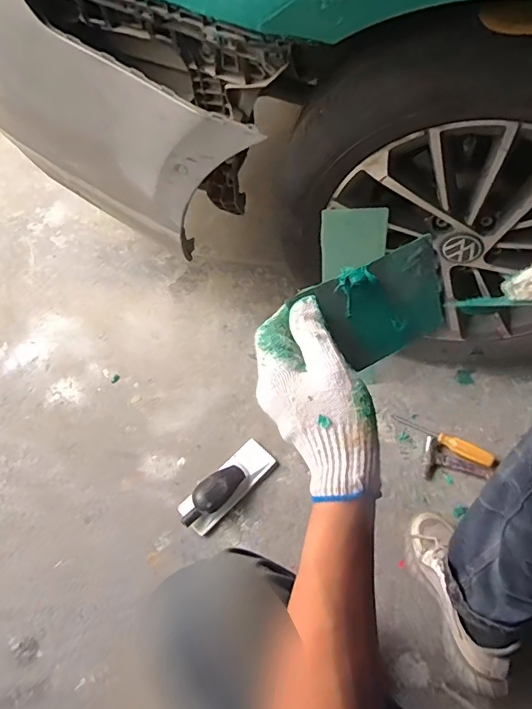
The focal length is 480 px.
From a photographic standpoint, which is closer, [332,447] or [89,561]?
[332,447]

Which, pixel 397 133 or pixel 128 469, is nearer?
pixel 397 133

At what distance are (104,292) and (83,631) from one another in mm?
773

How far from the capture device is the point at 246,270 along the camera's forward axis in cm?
124.8

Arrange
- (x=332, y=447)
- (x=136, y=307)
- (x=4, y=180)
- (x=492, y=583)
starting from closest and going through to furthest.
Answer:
(x=332, y=447)
(x=492, y=583)
(x=136, y=307)
(x=4, y=180)

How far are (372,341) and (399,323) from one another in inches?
1.15

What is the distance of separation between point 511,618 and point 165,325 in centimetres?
90.2

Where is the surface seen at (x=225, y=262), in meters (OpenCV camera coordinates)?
(-0.106, -0.242, 1.269)

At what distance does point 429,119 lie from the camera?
2.010ft

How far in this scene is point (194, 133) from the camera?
0.683 meters

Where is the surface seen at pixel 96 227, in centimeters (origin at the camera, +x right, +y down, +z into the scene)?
(-47.8, -35.9, 136.5)

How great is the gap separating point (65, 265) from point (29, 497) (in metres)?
0.628

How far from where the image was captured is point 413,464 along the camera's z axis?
94.2 centimetres

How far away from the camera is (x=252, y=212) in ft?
4.388

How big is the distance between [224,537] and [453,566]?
1.326 ft

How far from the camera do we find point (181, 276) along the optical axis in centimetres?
125.5

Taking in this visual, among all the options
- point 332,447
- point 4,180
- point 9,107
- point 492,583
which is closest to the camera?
point 332,447

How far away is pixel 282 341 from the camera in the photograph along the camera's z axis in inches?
13.63

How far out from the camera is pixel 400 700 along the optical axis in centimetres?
76.5

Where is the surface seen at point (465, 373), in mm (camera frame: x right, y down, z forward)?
(427, 41, 1036)

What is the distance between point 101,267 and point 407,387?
33.20 inches

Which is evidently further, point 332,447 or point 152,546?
point 152,546

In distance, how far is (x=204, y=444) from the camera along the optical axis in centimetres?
100.3
